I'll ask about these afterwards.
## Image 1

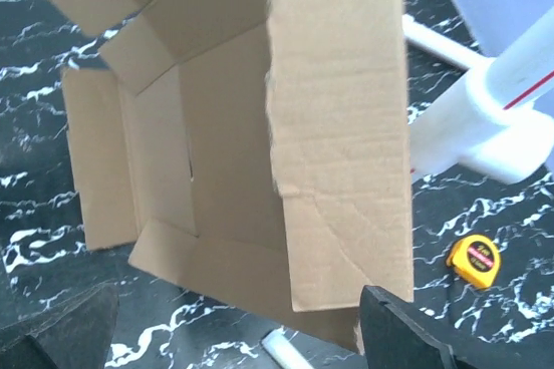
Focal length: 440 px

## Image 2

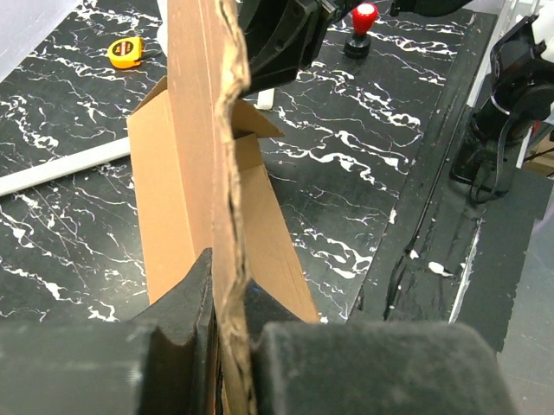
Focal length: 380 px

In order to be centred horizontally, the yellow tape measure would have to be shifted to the right.
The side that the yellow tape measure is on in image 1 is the right.
